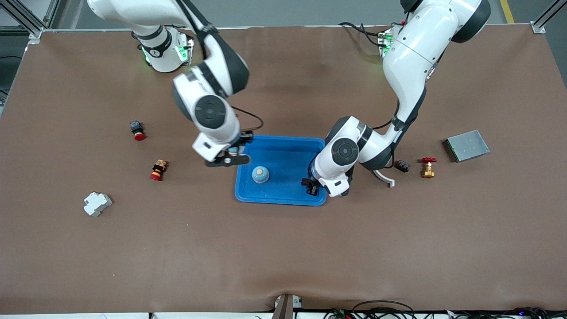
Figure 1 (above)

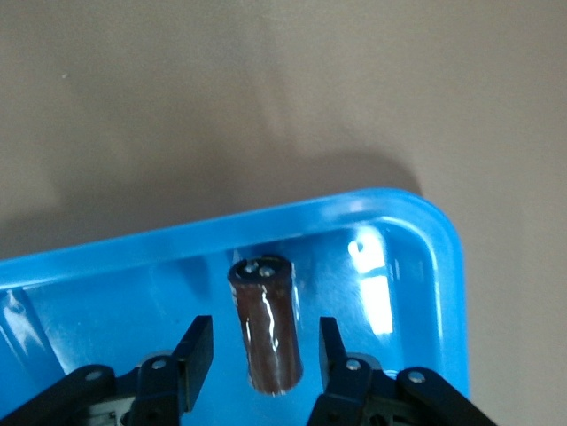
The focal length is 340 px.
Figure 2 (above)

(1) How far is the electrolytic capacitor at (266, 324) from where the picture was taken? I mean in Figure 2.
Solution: 0.145 metres.
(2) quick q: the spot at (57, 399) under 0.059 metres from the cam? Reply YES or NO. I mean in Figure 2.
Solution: NO.
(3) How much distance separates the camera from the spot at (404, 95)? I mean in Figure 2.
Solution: 0.148 metres.
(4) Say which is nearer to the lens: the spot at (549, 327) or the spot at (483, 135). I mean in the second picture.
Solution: The spot at (483, 135).
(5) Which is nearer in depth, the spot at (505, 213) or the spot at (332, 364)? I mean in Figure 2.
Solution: The spot at (332, 364).
